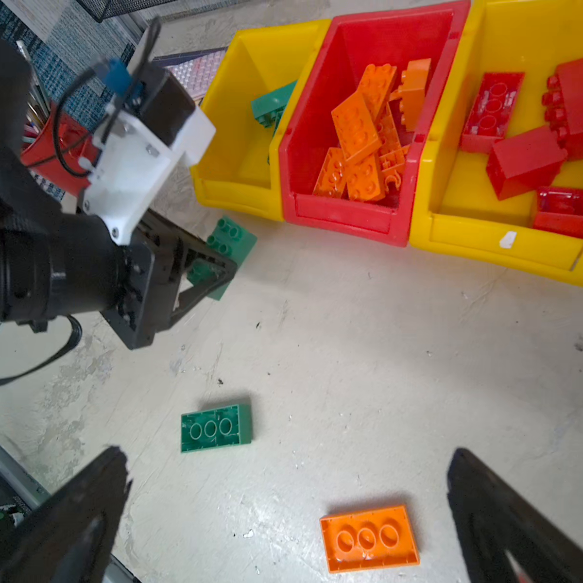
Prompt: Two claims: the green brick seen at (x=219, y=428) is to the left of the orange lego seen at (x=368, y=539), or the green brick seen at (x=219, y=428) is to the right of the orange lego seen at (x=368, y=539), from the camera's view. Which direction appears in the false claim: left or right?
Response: right

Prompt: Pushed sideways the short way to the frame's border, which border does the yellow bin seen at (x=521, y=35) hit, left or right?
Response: right

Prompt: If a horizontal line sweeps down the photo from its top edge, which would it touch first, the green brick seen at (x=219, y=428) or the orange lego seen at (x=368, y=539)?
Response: the green brick

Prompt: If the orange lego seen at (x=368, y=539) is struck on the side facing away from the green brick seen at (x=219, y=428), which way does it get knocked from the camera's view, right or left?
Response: left

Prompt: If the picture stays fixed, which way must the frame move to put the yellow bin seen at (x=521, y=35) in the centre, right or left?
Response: right

